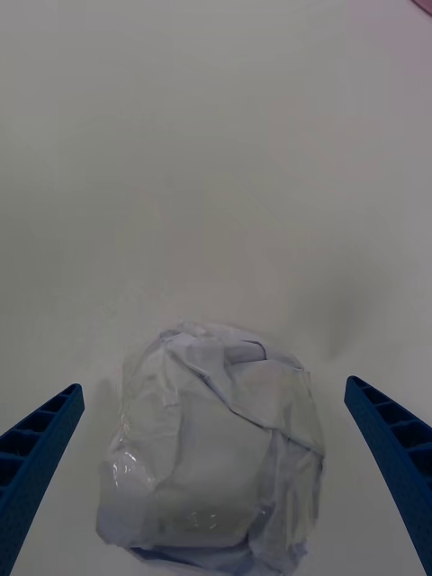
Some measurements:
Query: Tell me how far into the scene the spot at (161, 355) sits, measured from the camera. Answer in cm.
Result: 9.8
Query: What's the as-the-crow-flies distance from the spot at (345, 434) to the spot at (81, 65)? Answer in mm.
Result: 225
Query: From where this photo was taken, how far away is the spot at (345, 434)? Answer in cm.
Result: 15.1
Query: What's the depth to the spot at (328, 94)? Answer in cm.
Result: 18.1
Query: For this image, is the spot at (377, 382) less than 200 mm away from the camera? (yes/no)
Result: Yes.
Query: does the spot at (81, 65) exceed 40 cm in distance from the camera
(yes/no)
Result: No.
